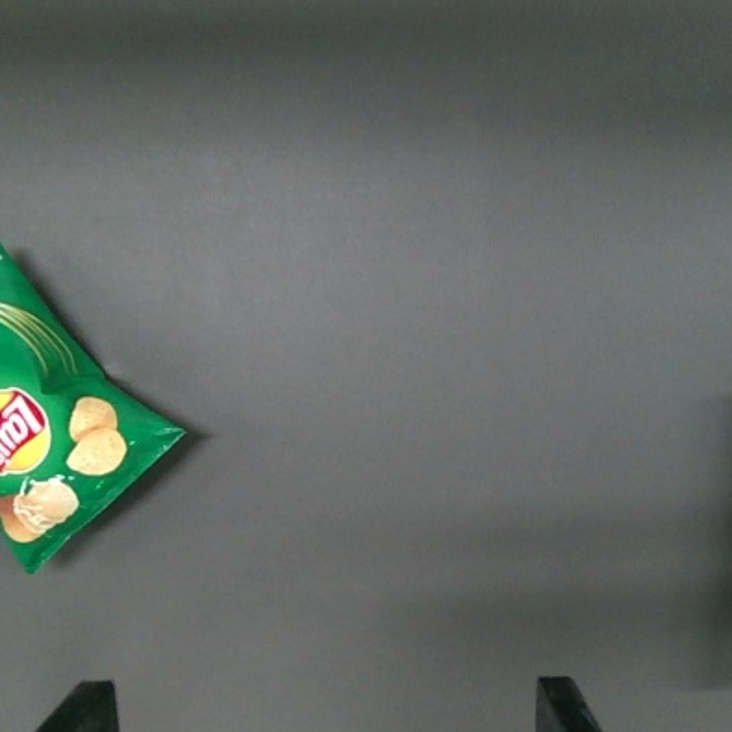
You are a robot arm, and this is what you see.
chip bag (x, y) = (12, 410)
